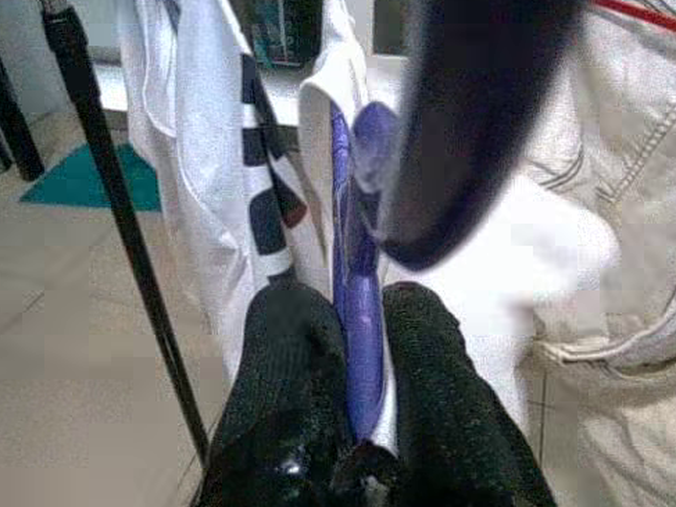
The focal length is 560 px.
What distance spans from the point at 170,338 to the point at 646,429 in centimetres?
48.7

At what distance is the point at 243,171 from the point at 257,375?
27.9 centimetres

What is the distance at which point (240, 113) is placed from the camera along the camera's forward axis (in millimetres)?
321

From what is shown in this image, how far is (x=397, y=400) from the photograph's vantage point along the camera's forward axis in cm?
6.8

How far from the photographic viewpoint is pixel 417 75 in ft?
0.20

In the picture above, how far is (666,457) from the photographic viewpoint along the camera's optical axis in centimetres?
40.1

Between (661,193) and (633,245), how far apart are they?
0.04m

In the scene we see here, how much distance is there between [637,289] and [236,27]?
31.3 centimetres

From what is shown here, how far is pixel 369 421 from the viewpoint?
0.215 ft

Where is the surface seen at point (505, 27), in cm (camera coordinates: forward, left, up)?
(5.6, -1.7, 2.2)

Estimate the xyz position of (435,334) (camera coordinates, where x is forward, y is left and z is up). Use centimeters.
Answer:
(7.7, -1.3, -1.1)

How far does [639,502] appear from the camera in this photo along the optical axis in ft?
1.45

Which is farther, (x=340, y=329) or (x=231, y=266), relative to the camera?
(x=231, y=266)

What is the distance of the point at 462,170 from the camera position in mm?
65

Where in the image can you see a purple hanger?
(354, 268)

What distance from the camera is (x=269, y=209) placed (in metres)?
0.34

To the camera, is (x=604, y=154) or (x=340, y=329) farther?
(x=604, y=154)
